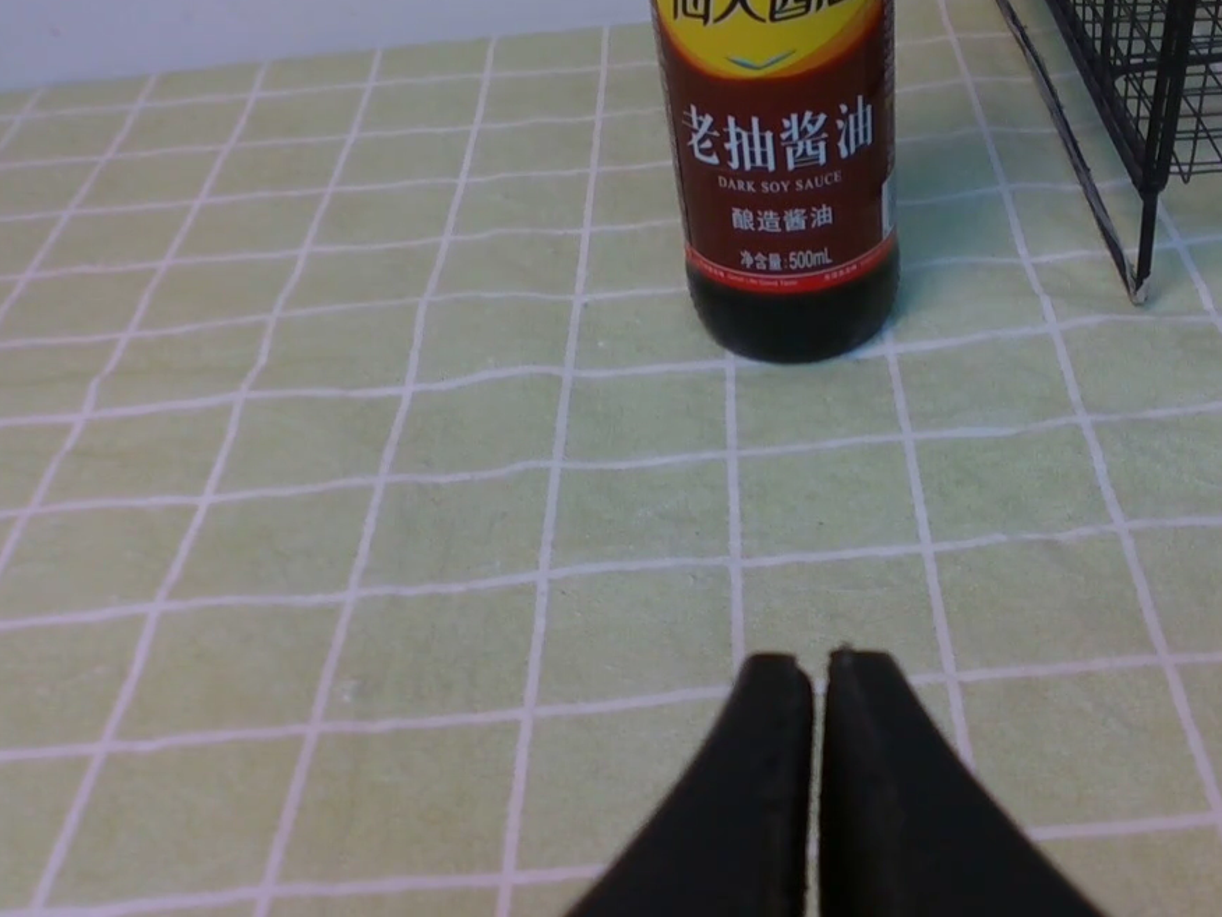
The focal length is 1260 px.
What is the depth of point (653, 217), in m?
0.43
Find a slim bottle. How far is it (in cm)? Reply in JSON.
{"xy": [786, 163], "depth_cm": 32.8}
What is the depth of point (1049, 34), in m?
0.52
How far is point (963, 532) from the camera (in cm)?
31.7
